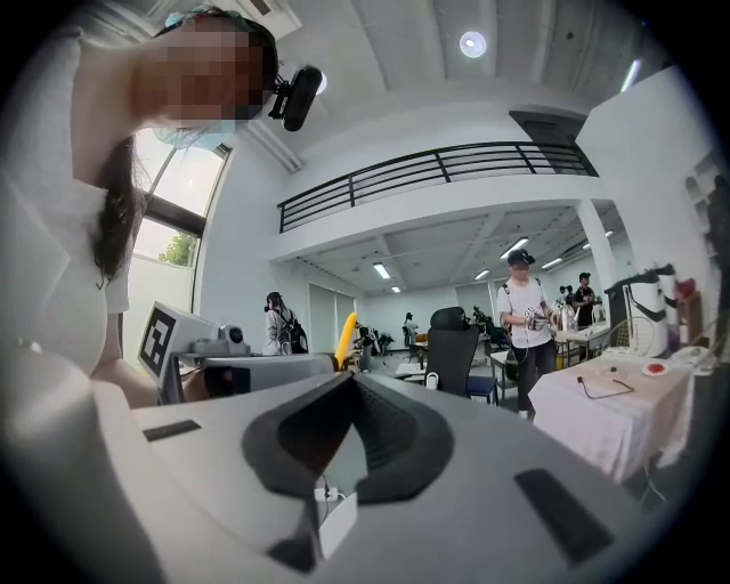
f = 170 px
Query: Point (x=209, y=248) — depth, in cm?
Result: ~178.4 cm
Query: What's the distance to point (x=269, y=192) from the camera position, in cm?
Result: ~285.1 cm
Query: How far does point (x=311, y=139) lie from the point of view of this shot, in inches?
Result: ~113.3 in
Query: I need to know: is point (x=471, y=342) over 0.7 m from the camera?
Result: yes
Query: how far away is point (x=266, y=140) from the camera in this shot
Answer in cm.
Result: ~242.9 cm
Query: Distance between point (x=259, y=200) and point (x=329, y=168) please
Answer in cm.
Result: ~144.6 cm
